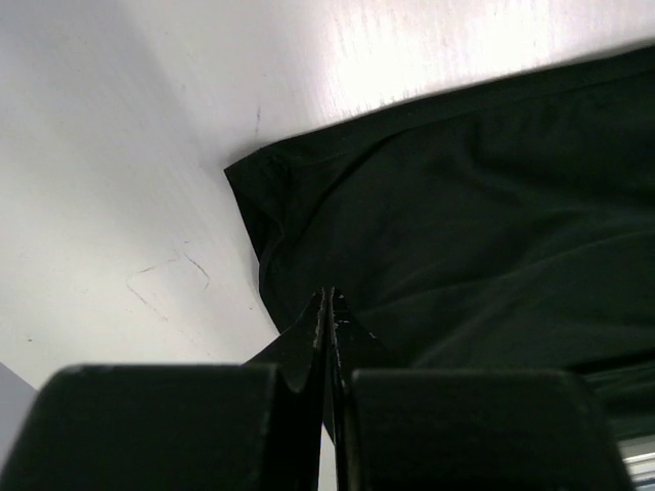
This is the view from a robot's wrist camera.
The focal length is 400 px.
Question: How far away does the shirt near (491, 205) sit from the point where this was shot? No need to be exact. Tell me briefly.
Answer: It's about 20 centimeters away.

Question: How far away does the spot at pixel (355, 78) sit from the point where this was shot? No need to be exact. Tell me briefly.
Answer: It's about 16 centimeters away.

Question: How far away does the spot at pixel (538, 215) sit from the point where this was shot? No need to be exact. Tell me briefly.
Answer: It's about 20 centimeters away.

